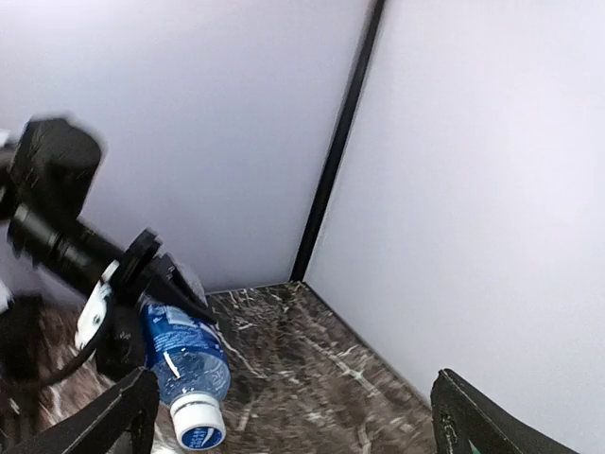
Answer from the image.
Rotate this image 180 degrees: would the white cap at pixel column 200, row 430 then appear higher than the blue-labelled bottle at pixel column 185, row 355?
yes
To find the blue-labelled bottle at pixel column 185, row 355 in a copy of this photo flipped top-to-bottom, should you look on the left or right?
left
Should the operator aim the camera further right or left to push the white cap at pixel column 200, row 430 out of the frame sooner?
right
